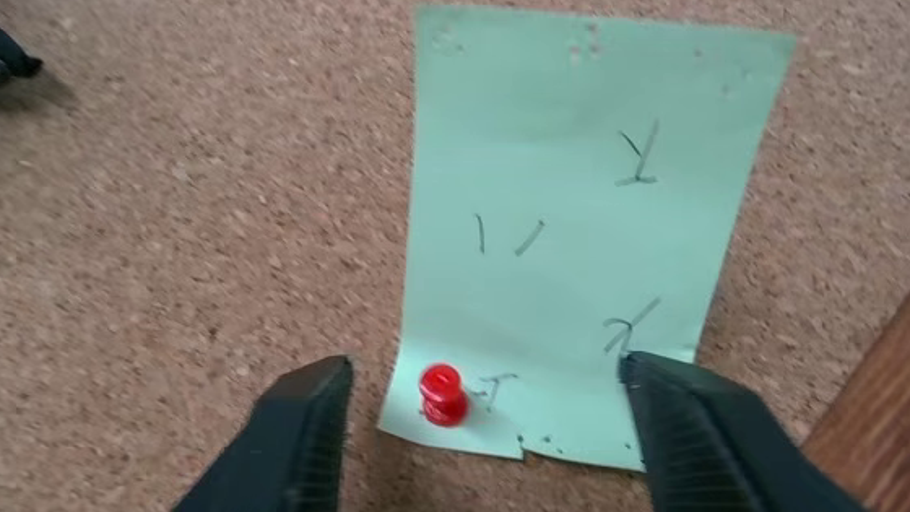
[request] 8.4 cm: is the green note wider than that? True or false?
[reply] False.
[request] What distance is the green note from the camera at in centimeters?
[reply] 10
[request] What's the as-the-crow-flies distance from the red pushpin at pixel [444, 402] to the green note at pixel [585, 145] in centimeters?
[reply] 5
